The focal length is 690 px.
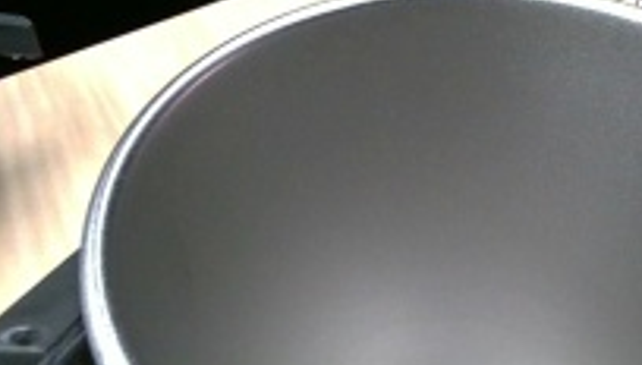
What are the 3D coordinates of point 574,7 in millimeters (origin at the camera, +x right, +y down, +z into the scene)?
(36, -25, 93)

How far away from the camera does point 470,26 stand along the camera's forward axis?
9.7cm

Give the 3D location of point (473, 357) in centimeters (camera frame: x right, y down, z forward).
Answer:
(3.0, 3.4, 13.0)

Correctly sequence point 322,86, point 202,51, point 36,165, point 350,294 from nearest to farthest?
point 322,86 < point 350,294 < point 36,165 < point 202,51

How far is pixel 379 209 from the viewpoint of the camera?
0.368 ft

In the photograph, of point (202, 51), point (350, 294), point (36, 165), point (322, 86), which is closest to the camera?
point (322, 86)

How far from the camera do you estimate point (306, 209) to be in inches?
4.09

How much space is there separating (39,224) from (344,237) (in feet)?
1.251

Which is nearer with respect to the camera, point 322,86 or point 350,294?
point 322,86

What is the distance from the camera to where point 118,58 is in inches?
22.46

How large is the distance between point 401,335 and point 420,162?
0.037m

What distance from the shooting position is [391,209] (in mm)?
113

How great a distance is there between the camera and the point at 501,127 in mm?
105

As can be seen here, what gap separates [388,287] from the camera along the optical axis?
121 millimetres

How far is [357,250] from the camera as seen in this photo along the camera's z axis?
114mm

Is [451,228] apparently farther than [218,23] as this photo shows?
No

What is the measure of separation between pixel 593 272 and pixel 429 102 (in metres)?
0.039

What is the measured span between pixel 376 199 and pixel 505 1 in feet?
0.121

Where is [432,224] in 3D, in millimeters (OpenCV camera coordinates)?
(19, 7, 117)

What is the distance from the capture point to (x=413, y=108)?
0.104 m

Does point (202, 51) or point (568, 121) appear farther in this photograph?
point (202, 51)
